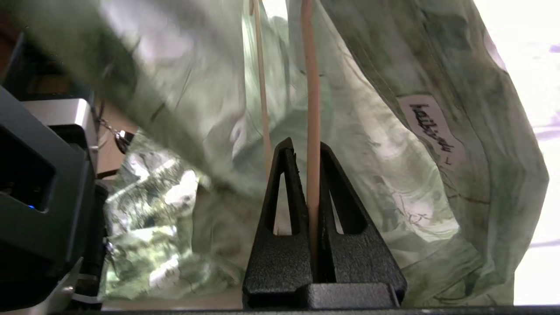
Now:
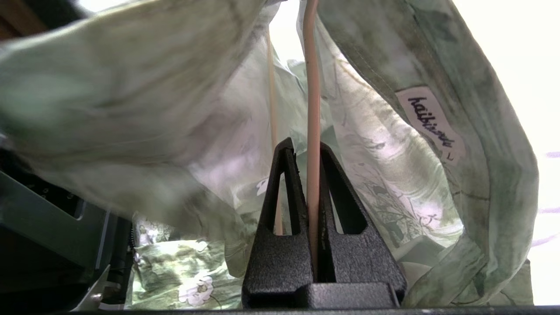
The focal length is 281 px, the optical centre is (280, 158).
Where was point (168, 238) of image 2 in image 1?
[142, 225]
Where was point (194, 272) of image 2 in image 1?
[167, 257]
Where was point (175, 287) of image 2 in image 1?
[147, 273]
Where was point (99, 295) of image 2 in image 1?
[71, 287]
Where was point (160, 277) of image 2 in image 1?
[134, 264]
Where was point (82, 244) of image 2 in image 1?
[50, 237]
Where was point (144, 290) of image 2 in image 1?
[118, 279]
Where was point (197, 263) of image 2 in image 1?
[170, 248]
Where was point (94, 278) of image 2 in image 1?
[64, 271]
